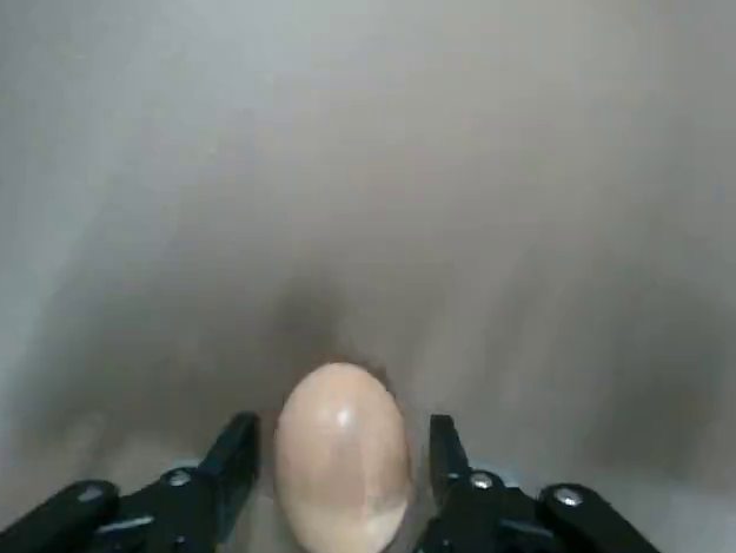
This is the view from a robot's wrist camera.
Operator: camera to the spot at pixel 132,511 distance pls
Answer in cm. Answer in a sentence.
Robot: The spot at pixel 132,511 sits about 10.0 cm away.
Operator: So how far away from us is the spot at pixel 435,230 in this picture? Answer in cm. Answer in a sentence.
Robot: The depth is 16.3 cm.
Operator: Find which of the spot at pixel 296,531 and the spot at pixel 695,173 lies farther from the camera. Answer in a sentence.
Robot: The spot at pixel 695,173 is further away.
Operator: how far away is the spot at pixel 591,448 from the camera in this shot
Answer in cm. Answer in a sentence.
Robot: That's 17.1 cm.
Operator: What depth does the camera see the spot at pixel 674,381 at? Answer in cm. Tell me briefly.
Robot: About 18.2 cm.
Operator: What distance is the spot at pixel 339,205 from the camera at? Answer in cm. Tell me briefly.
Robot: Looks like 15.6 cm.
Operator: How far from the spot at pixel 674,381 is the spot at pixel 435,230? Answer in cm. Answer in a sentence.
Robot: I get 11.8 cm.
